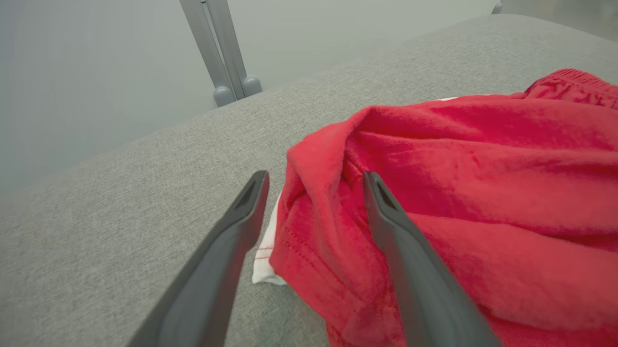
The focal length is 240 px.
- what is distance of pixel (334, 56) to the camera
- 60.4 cm
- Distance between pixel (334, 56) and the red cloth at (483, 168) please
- 57.0 cm
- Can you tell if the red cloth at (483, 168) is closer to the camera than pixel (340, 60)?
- yep
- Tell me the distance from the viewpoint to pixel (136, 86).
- 43.1 cm
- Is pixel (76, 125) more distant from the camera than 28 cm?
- yep
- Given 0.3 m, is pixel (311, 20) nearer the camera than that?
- nope
